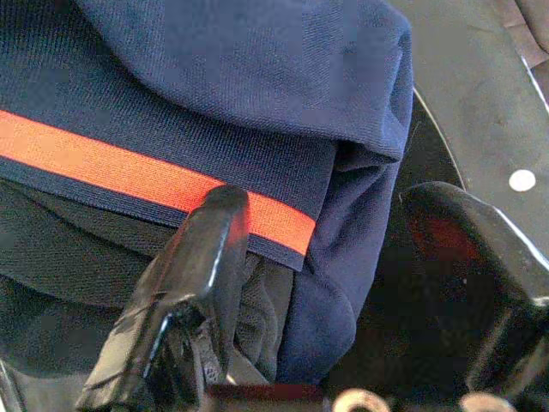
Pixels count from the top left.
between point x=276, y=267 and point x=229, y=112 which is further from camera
point x=276, y=267
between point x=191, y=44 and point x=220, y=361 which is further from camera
point x=191, y=44
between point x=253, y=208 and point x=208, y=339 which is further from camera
point x=253, y=208
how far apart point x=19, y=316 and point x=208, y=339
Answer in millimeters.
77
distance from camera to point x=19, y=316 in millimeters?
104
